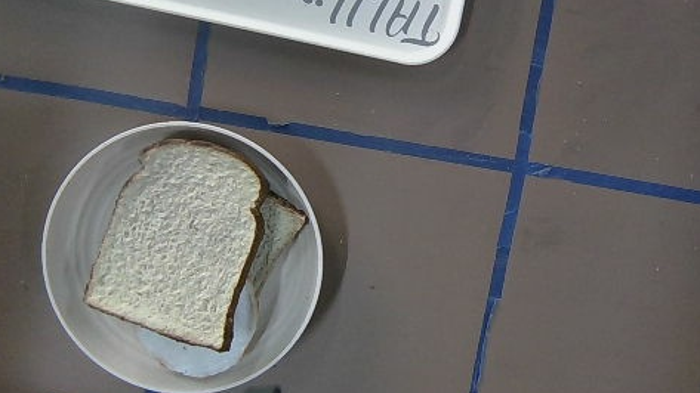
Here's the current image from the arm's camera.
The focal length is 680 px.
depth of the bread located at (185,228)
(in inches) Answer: That's 19 inches.
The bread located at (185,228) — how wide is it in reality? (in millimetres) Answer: It measures about 103 millimetres.
